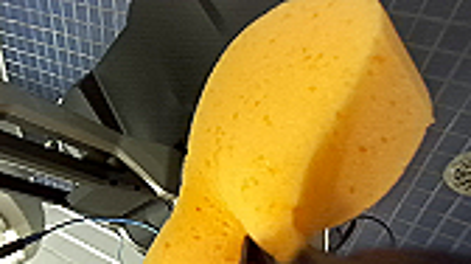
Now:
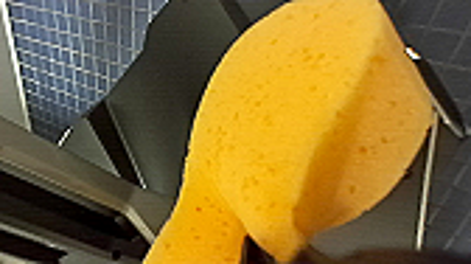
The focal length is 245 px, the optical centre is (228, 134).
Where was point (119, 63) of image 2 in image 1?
[102, 43]
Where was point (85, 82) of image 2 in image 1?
[69, 62]
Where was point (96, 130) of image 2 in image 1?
[87, 97]
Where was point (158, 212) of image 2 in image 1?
[143, 150]
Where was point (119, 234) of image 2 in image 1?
[113, 167]
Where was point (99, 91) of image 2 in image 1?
[83, 70]
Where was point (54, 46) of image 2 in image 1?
[37, 27]
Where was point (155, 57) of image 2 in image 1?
[137, 31]
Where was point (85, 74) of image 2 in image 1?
[69, 54]
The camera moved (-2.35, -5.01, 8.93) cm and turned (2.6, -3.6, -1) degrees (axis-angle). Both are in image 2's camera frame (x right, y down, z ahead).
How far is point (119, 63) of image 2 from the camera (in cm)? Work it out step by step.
Match in image 1: (102, 43)
Lens distortion: small
With the camera's turn undone = (102, 43) rotated by (-2.6, 3.6, 1) degrees = (124, 56)
Disparity in y = 56 - 63 = -7 px, too small to triangulate
Estimated depth: about 72.3 cm
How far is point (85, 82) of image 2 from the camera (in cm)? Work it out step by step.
Match in image 1: (69, 62)
Lens distortion: small
With the camera's turn undone = (69, 62) rotated by (-2.6, 3.6, 1) degrees = (93, 74)
Disparity in x = 93 - 85 = 8 px, too small to triangulate
Estimated depth: about 81.5 cm
